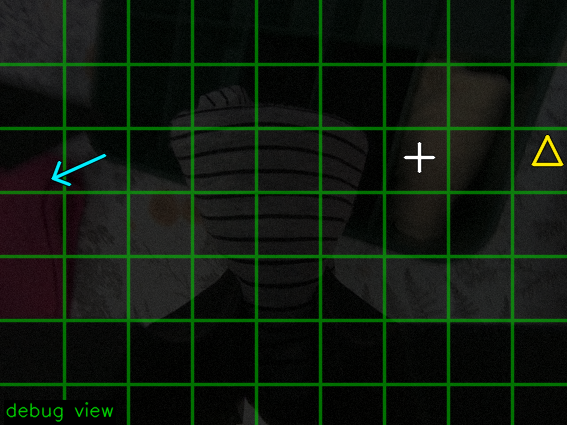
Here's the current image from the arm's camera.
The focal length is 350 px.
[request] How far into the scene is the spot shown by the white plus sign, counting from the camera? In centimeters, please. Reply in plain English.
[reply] The depth is 21.7cm.
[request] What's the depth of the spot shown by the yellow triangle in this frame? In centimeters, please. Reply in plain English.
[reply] Looks like 23.6cm.
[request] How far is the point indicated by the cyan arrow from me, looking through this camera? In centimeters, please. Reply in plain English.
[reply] Somewhere near 38.5cm.
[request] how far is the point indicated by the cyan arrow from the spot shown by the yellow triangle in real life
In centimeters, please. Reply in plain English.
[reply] It comes to 46.3cm.
